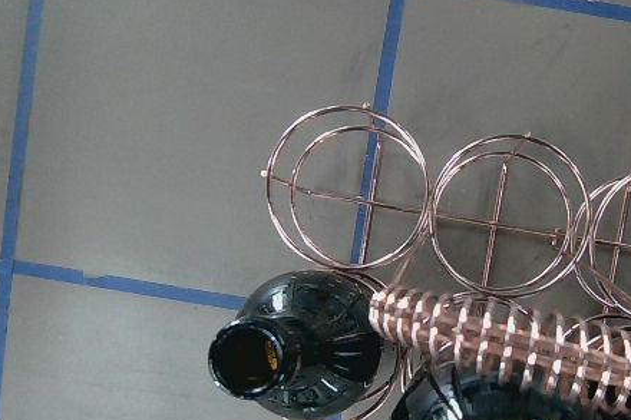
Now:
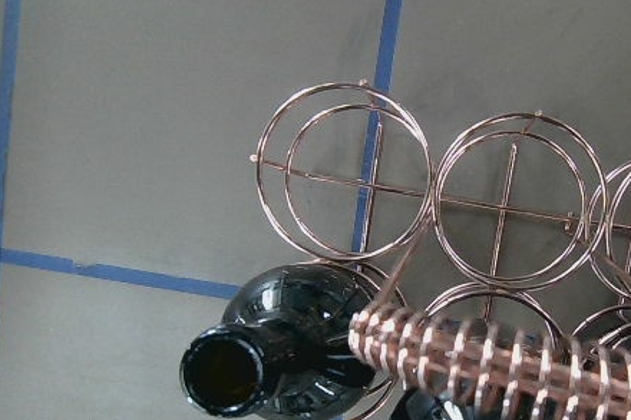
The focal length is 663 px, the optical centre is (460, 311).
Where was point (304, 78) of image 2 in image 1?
[307, 101]
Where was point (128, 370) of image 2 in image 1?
[134, 377]
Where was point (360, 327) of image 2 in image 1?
[379, 305]
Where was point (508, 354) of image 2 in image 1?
[503, 327]
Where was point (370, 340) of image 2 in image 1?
[388, 316]
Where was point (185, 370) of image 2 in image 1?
[213, 354]
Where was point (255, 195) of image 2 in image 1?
[262, 209]
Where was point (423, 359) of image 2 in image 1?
[433, 330]
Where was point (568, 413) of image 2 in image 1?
[553, 374]
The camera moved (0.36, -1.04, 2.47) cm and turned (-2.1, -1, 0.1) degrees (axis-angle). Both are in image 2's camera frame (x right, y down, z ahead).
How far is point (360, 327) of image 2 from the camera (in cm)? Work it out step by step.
In image 1: (379, 305)
Lens distortion: small
Corrected for the turn = (379, 305) rotated by (2.1, 1, -0.1) degrees = (391, 281)
Shift in y = 281 − 327 = -46 px
Pixels from centre = 281 − 311 = -30 px
Depth = (focal length × move down − pixels from centre × move ahead) ÷ shift = (663 × (-1.04) − (-30) × 2.47) ÷ (-46) = (-689.52 − (-74.1)) ÷ (-46) = -615.42 ÷ (-46) = 13.4 cm
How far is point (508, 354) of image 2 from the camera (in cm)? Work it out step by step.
In image 1: (503, 327)
Lens distortion: small
Corrected for the turn = (503, 327) rotated by (2.1, 1, -0.1) degrees = (515, 303)
Shift in y = 303 − 354 = -51 px
Pixels from centre = 303 − 311 = -8 px
Depth = (focal length × move down − pixels from centre × move ahead) ÷ shift = (663 × (-1.04) − (-8) × 2.47) ÷ (-51) = (-689.52 − (-19.76)) ÷ (-51) = -669.76 ÷ (-51) = 13.1 cm
